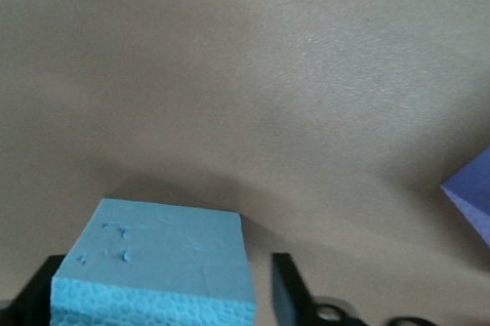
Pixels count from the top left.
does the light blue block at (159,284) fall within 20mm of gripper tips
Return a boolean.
false
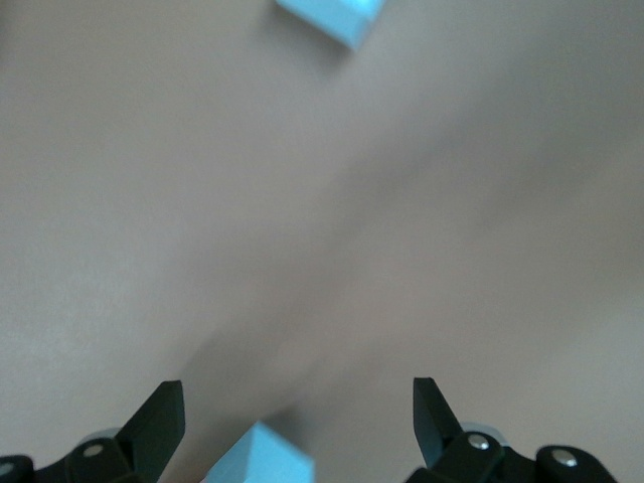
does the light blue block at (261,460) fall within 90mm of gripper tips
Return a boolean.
false
